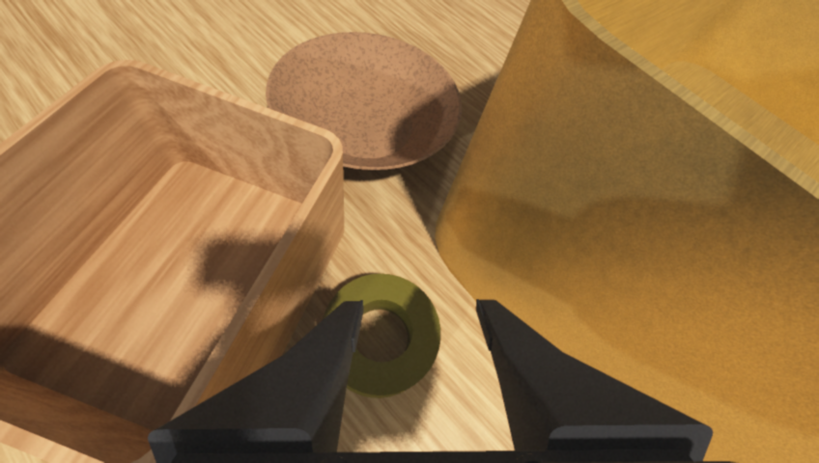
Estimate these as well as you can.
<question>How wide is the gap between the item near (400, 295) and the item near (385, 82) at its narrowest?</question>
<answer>62 mm</answer>
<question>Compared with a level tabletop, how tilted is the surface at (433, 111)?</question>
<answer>42°</answer>
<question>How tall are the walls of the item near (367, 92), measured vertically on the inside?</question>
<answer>27 mm</answer>
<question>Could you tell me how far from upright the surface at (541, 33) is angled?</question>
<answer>0°</answer>
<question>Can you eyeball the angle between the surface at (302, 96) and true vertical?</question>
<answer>49°</answer>
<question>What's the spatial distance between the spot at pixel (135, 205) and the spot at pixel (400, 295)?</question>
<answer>166 mm</answer>
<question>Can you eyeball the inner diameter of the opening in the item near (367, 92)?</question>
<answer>127 mm</answer>
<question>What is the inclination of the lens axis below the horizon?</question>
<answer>60°</answer>
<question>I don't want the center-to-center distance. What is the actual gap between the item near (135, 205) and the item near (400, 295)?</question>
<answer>14 mm</answer>
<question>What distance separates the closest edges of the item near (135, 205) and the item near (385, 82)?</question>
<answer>11 mm</answer>
